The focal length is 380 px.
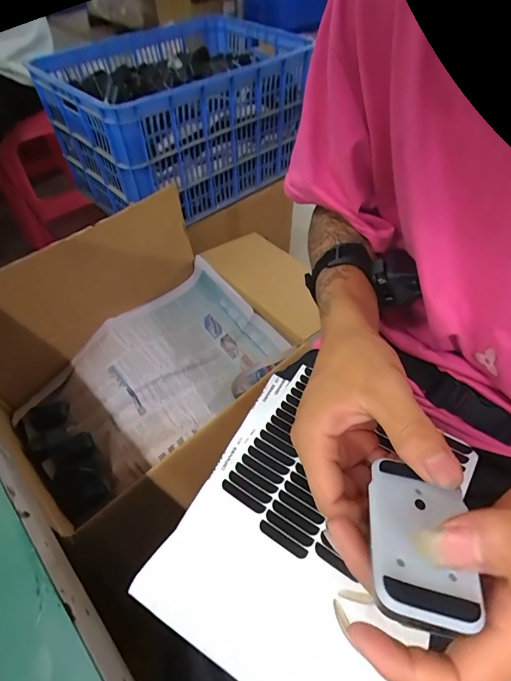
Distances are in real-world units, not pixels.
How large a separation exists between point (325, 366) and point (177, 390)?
22.21 inches

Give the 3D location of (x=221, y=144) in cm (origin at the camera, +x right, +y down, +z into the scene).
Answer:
(-7.8, -45.0, 86.5)

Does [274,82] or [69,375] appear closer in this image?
[69,375]

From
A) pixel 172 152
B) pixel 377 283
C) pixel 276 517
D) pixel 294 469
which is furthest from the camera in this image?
pixel 172 152

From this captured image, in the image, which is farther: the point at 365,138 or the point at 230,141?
the point at 230,141

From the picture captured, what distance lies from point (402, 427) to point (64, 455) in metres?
0.643

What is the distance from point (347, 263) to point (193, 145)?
0.648m

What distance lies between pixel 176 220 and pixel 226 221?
219 mm

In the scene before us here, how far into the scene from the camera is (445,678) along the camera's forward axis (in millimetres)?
140

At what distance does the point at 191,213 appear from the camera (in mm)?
912

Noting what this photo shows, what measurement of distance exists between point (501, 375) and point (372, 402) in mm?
149

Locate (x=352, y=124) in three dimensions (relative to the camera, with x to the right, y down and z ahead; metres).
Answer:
(0.077, -0.172, 0.300)

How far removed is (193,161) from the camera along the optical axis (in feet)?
2.777

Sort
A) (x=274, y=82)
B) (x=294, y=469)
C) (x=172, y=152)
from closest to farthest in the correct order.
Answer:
(x=294, y=469) → (x=172, y=152) → (x=274, y=82)

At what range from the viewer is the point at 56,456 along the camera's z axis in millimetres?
658

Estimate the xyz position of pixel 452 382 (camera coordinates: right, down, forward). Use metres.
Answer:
(0.174, 0.037, 0.333)

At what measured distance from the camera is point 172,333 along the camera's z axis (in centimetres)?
83.2

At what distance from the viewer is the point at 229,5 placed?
2.185 meters

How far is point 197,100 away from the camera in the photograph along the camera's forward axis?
75.3 cm

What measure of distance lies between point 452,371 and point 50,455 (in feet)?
2.121

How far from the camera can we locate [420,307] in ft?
1.127

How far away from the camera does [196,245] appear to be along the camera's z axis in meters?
0.946

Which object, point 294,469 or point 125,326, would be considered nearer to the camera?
point 294,469
